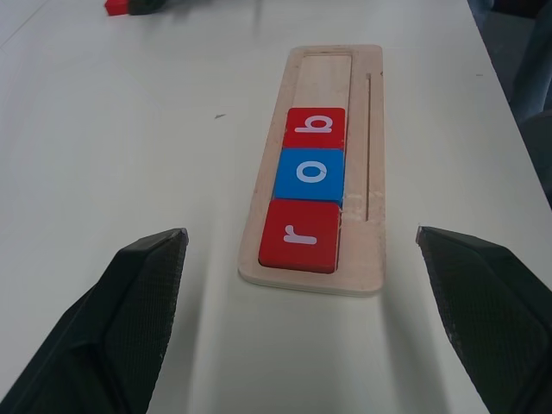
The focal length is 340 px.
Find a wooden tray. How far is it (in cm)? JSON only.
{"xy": [324, 77], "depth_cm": 20.6}
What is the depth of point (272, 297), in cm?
13.4
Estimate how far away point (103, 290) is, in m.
0.068
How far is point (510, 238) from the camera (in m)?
0.138
